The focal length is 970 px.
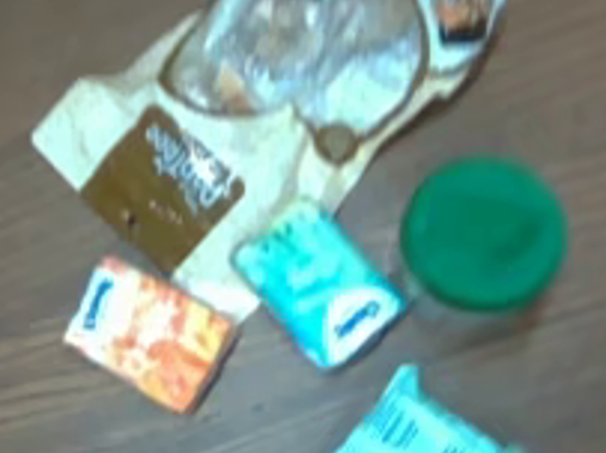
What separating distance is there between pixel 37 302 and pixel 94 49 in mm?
150

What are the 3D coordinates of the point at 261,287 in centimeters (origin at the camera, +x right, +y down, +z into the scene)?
(-2.2, 3.0, 47.4)

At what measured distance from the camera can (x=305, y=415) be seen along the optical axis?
19.34 inches

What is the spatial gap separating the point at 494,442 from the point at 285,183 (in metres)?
0.160

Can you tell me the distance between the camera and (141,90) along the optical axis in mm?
509

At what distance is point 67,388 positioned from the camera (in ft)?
1.632

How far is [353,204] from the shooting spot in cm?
51.8

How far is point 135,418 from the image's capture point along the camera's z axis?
49.3cm

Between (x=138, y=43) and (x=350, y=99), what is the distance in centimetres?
12.6

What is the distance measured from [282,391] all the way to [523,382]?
4.53 inches

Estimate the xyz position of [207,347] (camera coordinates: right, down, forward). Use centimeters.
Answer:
(-4.8, 5.9, 47.7)

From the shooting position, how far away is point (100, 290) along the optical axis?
48.2 centimetres

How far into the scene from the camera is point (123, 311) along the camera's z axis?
0.479 metres

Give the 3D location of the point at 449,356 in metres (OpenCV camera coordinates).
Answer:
(0.069, 0.064, 0.497)

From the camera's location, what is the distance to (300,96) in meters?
0.515

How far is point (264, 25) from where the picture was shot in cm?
52.0

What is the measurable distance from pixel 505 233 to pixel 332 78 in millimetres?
139

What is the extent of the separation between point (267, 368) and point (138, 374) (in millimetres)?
67
